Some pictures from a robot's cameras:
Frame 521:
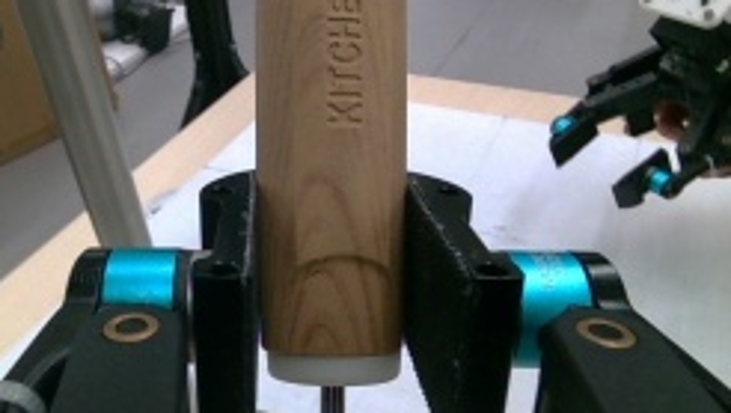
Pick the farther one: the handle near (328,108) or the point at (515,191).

point at (515,191)

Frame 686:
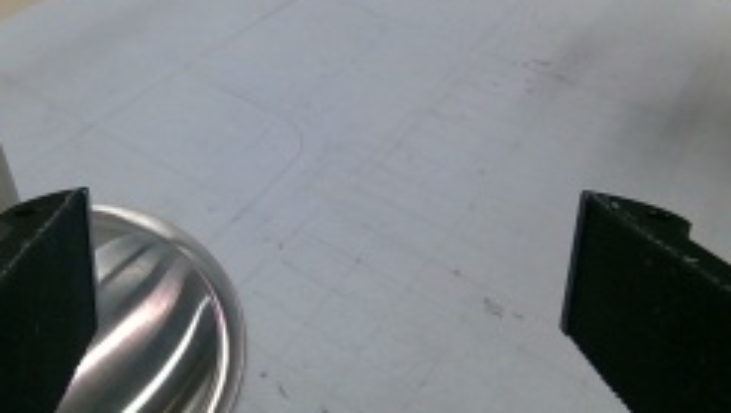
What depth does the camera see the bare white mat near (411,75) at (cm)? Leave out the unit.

38.7

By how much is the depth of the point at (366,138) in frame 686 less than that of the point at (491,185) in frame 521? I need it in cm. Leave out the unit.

27.8

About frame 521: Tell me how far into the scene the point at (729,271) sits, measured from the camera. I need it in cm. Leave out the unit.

52.6

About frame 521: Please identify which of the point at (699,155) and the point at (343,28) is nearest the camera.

point at (343,28)

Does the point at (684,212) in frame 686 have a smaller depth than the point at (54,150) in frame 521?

Yes

